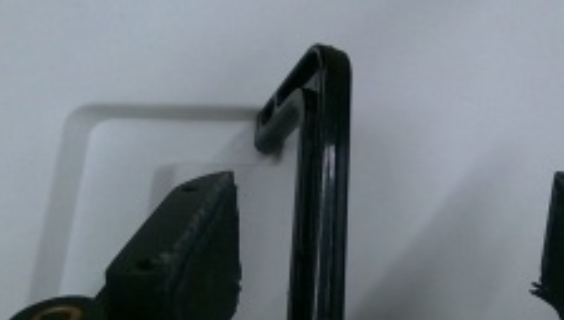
Q: How far off is pixel (149,167) from whoever took this picture?
A: 0.15 m
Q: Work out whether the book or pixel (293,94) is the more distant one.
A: Book not visible
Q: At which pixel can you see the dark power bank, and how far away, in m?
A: No dark power bank in view
Q: Which has the lower depth value, pixel (509,69) or pixel (212,245)?
A: Pixel (212,245)
Q: Which of pixel (253,8) and the raised black handle is the camera farther from?
A: Pixel (253,8)
